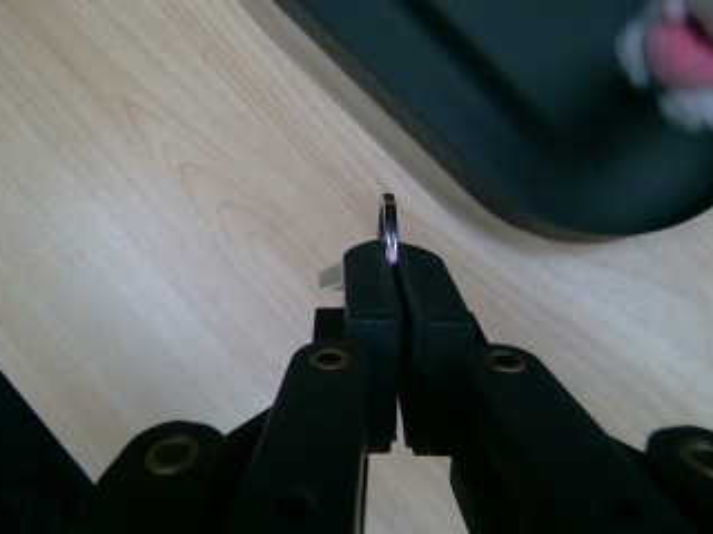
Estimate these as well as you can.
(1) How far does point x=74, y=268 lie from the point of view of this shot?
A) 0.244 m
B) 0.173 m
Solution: A
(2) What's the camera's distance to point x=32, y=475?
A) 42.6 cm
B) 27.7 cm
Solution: B
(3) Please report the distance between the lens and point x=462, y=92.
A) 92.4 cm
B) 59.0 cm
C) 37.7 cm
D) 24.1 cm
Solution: D
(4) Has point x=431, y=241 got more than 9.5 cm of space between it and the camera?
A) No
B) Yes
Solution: B
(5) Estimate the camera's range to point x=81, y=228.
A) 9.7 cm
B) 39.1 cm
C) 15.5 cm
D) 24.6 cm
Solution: D
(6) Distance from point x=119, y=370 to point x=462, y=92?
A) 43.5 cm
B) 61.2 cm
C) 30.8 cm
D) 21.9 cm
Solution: D
